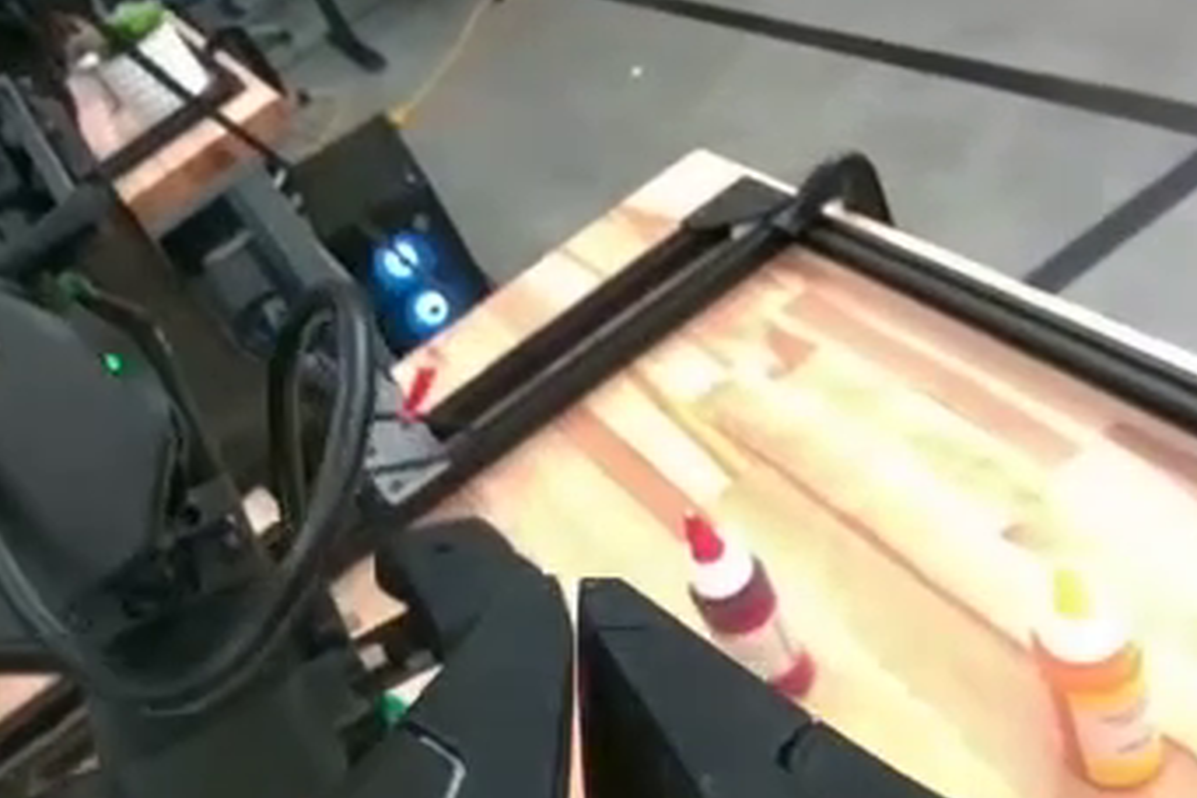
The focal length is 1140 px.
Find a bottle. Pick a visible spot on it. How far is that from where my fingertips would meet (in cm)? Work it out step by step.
Where the fingertips would meet: pixel (589, 636), depth ≈ 10.9 cm
Bottle: pixel (1083, 642), depth ≈ 38.8 cm
Ahead = object depth - fingertip depth = 38.8 - 10.9 = 27.9 cm
Right of the fingertips ≈ 19.7 cm
Down from the fingertips ≈ 5.0 cm
Straight-line distance = √(ahead² + right² + down²) = √(27.9² + 19.7² + 5.0²) = 34.5 cm
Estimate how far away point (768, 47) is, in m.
2.944
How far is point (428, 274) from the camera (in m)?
2.165
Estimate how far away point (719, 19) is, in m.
3.213
